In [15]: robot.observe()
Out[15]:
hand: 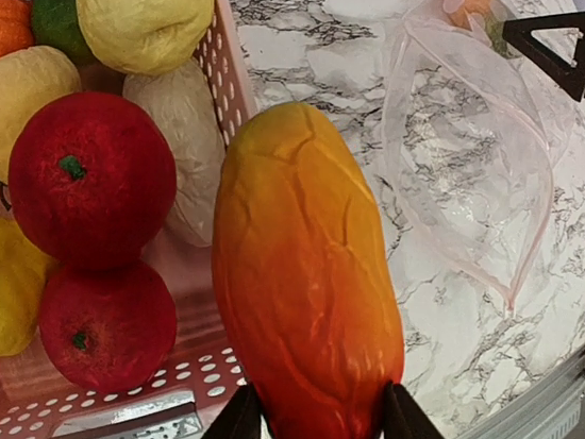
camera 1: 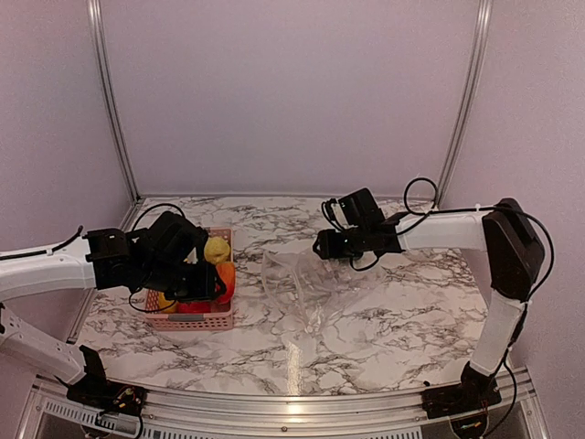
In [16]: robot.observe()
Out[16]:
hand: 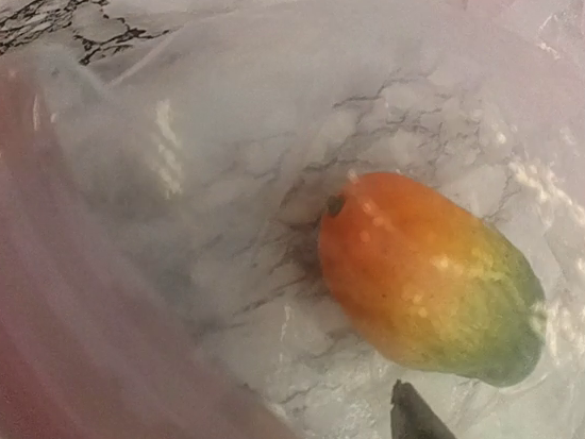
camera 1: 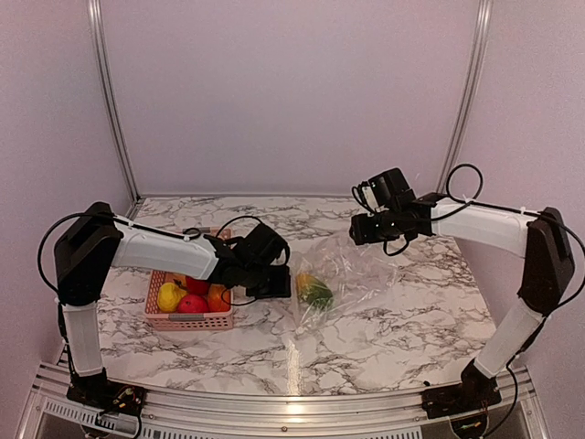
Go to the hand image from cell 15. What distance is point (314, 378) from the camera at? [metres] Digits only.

0.076

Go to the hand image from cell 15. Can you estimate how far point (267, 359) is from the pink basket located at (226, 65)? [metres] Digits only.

0.146

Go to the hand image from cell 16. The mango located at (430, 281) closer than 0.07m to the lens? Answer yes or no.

No

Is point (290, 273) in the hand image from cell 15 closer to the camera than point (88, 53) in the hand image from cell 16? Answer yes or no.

Yes

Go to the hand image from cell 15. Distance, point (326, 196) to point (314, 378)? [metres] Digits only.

0.042

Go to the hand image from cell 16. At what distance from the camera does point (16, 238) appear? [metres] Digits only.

0.100

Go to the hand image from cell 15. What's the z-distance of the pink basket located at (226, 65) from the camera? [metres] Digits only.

0.170

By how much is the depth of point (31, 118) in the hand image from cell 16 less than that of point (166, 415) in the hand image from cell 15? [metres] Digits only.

0.036

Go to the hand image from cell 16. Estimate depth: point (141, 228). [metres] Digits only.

0.116

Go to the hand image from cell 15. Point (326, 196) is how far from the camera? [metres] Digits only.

0.082

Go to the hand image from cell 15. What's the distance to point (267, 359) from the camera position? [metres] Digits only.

0.079

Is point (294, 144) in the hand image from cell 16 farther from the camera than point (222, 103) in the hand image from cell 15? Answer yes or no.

No

